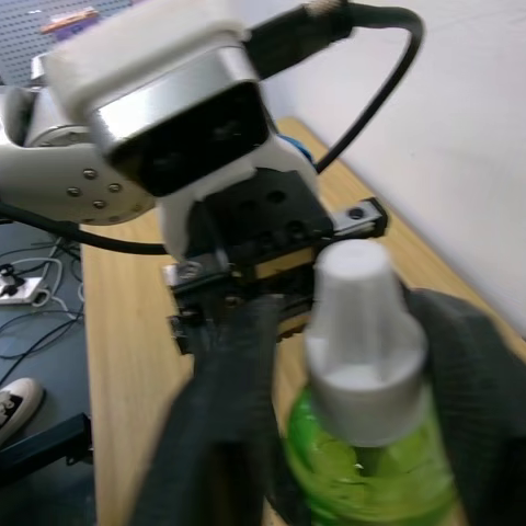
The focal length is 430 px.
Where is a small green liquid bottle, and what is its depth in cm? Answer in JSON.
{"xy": [375, 389], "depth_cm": 8.4}
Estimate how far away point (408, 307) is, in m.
0.096
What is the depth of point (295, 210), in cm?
13.0
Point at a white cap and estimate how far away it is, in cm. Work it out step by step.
Pixel: (366, 347)
Opposite edges: (366, 241), (366, 446)
Span in pixels = 446 - 241 = 205 px
Physical span ~ 4.4 cm
Depth = focal length * physical span / span in pixels = 430 * 4.4 / 205 = 9.2 cm
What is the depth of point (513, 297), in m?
0.317
